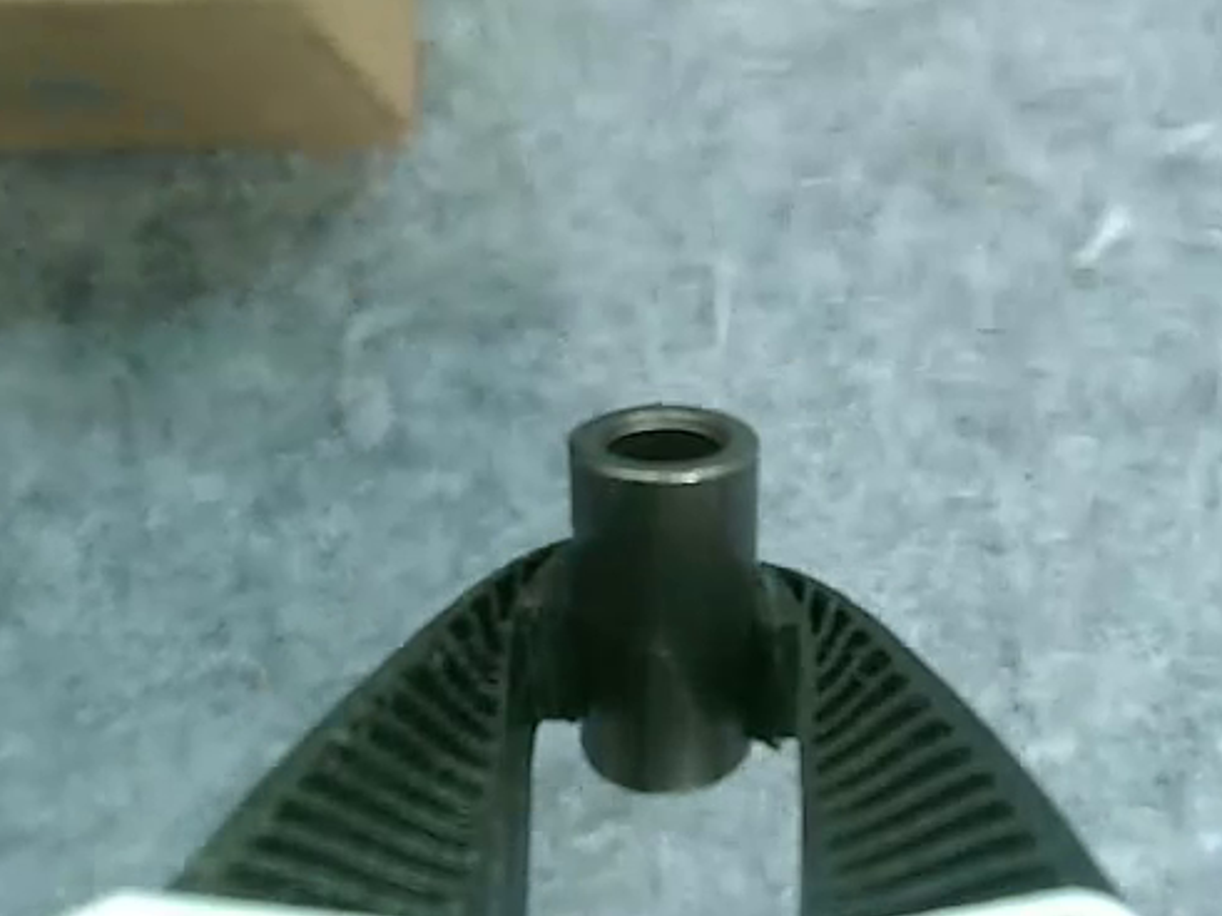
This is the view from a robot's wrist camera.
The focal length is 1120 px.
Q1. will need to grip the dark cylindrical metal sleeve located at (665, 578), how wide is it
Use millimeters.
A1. 19

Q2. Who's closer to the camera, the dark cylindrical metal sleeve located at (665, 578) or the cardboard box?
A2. dark cylindrical metal sleeve

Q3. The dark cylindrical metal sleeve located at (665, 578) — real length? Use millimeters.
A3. 39

